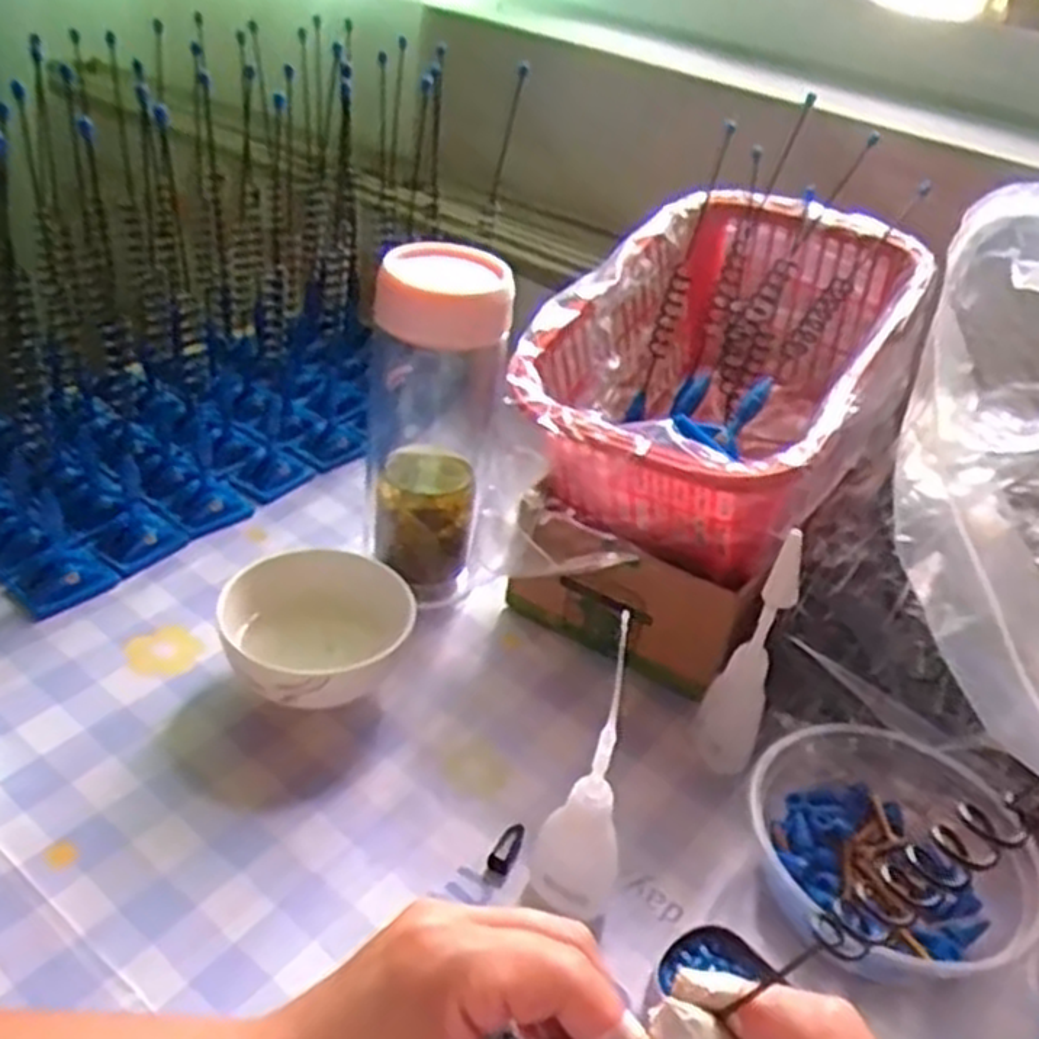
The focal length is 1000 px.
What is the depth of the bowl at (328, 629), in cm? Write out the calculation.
Edges: (216, 626), (414, 626)
True size ≈ 9.3 cm
Size in pixels = 414 - 216 = 198 px
Distance from the camera = focal length × true size / size in pixels = 1000 × 9.3 / 198 = 47.0 cm
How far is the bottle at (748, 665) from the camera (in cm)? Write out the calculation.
Edges: (790, 530), (718, 774)
True size ≈ 11.4 cm
Size in pixels = √((790 - 718)² + (774 - 530)²) = 254 px
Distance from the camera = focal length × true size / size in pixels = 1000 × 11.4 / 254 = 44.9 cm
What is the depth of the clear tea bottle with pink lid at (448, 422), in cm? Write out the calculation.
Edges: (466, 245), (422, 606)
True size ≈ 18.7 cm
Size in pixels = √((466 - 422)² + (606 - 245)²) = 364 px
Distance from the camera = focal length × true size / size in pixels = 1000 × 18.7 / 364 = 51.4 cm
